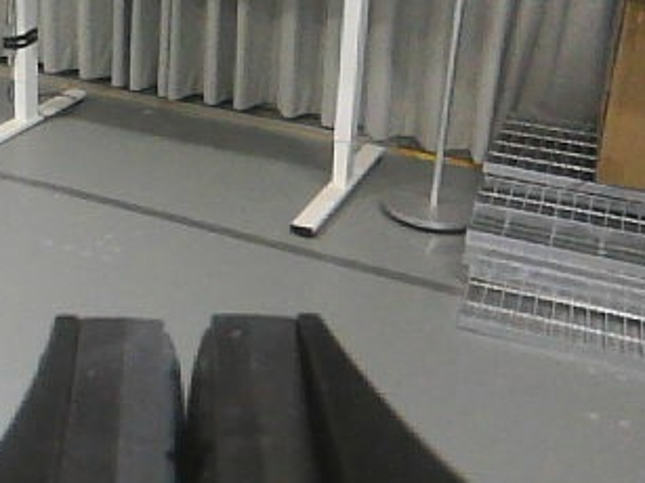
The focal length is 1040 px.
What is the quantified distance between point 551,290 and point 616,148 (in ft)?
1.22

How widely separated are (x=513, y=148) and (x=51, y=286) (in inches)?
47.56

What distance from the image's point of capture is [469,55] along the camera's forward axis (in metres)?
2.99

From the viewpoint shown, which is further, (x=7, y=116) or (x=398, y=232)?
(x=7, y=116)

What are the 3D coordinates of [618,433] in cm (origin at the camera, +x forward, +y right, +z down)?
(197.7, 51.0, 33.0)

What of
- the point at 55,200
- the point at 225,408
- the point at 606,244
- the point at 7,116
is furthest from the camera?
the point at 7,116

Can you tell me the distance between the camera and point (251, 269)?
237.2 centimetres

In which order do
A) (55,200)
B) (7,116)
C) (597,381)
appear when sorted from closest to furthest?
(597,381)
(55,200)
(7,116)

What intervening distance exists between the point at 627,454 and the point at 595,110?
53.91 inches

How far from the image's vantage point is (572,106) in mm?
3072

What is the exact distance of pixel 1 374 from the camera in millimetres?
1912

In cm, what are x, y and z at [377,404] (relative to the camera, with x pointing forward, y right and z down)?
(10.7, 0.5, 1.6)

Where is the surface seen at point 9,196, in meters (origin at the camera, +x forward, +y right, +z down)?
(2.599, -0.800, -0.110)

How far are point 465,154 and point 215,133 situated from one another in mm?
739

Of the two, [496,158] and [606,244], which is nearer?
[606,244]

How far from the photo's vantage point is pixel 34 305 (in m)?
2.14

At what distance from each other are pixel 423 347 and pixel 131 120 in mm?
1404

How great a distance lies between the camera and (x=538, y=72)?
10.005 feet

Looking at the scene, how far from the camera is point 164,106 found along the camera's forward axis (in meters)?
3.33

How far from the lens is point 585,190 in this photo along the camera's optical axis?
97.83 inches

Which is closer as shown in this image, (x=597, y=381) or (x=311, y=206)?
(x=597, y=381)

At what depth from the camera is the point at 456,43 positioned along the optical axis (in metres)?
2.56
